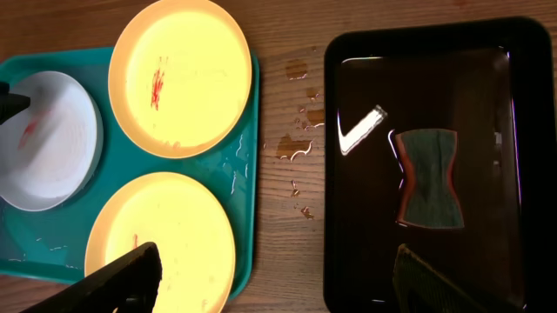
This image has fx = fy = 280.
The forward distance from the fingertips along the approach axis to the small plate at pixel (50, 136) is 29.1 centimetres.
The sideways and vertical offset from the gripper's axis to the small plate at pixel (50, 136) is 31.5 centimetres left and 6.6 centimetres down.
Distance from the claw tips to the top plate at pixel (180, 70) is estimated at 30.6 centimetres.
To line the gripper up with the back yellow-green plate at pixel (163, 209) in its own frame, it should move 13.5 centimetres left and 12.7 centimetres down.
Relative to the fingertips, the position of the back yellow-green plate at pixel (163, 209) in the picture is higher.
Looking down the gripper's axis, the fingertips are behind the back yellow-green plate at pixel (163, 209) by 20.4 centimetres.
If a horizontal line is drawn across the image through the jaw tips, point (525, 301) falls below it.
